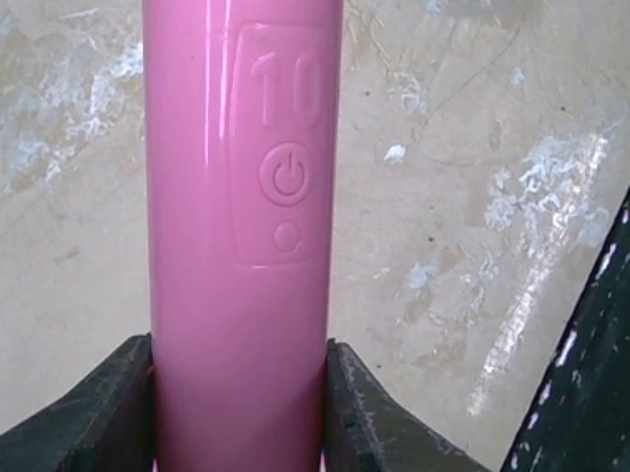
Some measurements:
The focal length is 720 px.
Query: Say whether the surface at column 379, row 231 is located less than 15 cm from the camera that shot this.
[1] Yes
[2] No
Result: 2
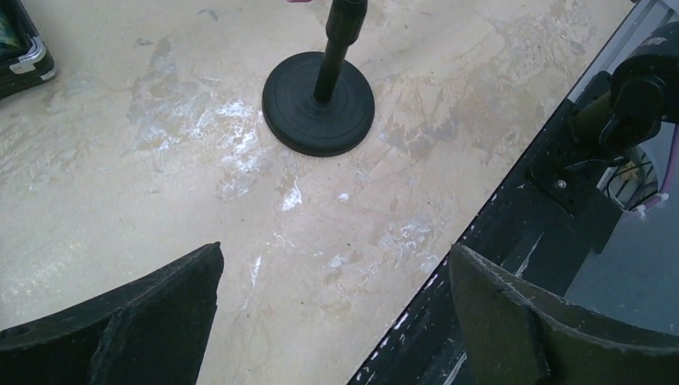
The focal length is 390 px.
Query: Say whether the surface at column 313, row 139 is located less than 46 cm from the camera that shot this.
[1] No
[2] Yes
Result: 2
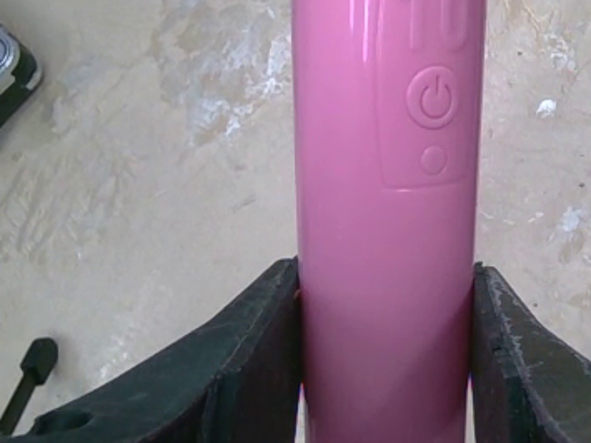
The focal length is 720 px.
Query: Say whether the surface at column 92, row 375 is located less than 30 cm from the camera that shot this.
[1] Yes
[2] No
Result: 2
